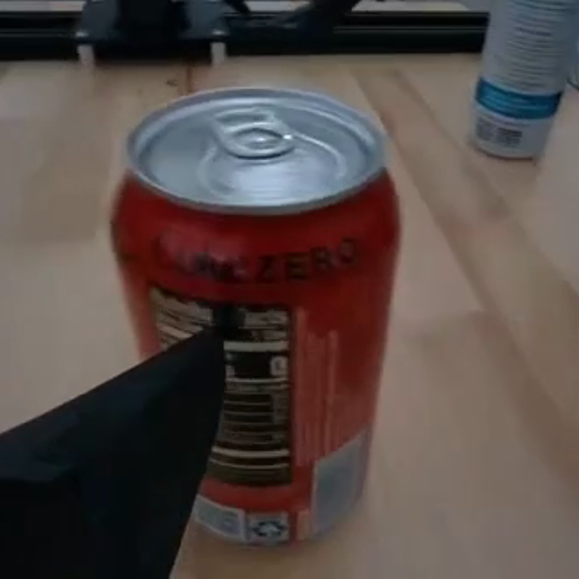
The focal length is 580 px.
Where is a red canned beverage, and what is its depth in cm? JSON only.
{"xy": [260, 295], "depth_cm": 10.7}
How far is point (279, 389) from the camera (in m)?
0.12
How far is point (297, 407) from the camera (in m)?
0.13
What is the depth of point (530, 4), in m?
0.33
